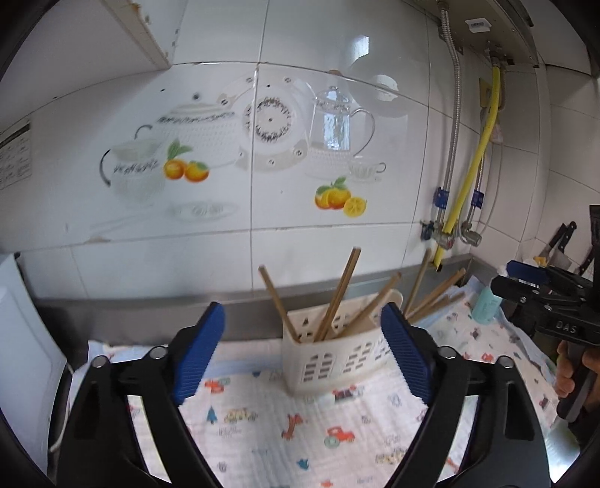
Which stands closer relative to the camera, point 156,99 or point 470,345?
point 156,99

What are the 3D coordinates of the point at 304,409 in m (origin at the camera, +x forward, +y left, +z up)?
(0.287, -0.003, -0.255)

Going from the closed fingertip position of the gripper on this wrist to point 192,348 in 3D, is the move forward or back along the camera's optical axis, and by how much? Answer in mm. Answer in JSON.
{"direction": "back", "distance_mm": 53}

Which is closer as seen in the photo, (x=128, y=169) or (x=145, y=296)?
(x=128, y=169)

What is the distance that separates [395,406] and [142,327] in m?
0.449

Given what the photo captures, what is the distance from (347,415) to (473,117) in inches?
27.46

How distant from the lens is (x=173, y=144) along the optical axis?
25.4 cm

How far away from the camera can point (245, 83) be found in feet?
0.825

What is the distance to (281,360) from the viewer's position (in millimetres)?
375

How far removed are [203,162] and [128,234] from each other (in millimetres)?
160

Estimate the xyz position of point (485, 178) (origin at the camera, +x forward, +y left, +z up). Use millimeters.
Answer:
(499, -535, 189)

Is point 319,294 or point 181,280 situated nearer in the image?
point 181,280

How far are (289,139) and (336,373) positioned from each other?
34.8 centimetres

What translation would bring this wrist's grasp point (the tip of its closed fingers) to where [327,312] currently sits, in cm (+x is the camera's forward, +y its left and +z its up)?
(18.0, -3.5, -6.1)

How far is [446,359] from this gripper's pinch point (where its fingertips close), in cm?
8.4

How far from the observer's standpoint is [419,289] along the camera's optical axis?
20.43 inches

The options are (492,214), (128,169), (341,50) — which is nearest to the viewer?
(128,169)

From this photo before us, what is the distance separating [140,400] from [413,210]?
24.60 inches

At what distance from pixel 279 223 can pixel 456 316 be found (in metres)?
0.514

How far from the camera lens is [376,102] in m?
0.321

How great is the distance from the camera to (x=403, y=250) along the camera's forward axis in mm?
478

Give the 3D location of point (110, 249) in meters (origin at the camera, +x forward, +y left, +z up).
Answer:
(0.270, 0.303, -0.010)

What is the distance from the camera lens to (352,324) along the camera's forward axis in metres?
0.262

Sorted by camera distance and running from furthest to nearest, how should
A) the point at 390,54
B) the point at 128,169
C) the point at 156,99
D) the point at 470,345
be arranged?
the point at 470,345 > the point at 390,54 > the point at 128,169 > the point at 156,99

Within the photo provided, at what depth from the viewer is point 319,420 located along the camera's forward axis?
0.882 ft

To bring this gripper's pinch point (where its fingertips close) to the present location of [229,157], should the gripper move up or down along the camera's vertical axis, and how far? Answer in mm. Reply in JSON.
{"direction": "up", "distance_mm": 151}

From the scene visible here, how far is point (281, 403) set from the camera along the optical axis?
29.4 centimetres
